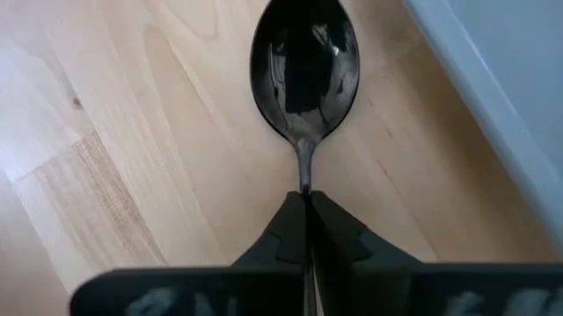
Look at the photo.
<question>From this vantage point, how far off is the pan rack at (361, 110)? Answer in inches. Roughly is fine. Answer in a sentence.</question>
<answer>I can't find the pan rack in this picture.</answer>
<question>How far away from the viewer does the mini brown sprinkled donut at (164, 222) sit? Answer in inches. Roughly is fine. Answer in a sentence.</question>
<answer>I don't see a mini brown sprinkled donut.</answer>
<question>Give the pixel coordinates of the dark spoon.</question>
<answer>(306, 75)</answer>
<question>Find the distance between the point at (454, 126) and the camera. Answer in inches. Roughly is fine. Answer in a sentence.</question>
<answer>That's 4 inches.</answer>
